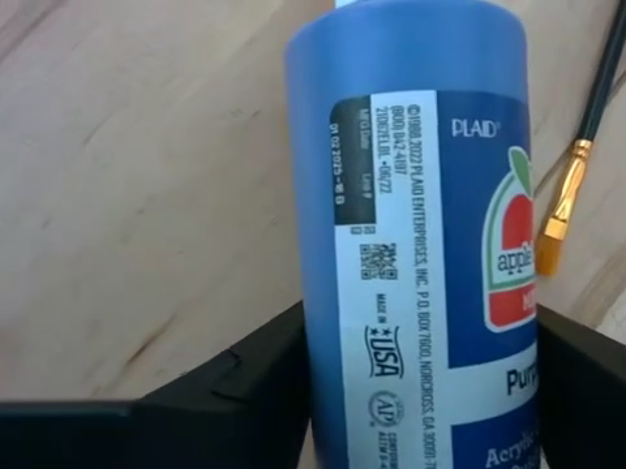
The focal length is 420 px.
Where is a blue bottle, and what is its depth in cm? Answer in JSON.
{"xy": [407, 72], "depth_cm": 6.6}
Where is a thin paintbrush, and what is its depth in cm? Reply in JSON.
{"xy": [552, 236], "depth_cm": 12.2}
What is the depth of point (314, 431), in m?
0.081
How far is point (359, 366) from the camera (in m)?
0.070
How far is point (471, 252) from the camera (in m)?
0.068
